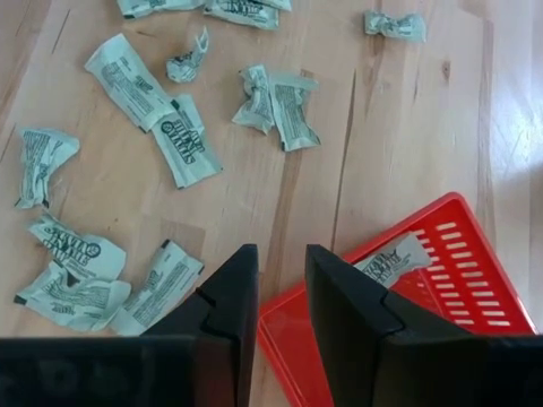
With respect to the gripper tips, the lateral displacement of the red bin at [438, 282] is 11.9 centimetres to the right.
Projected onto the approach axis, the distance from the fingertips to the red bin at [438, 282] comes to 12.8 centimetres.
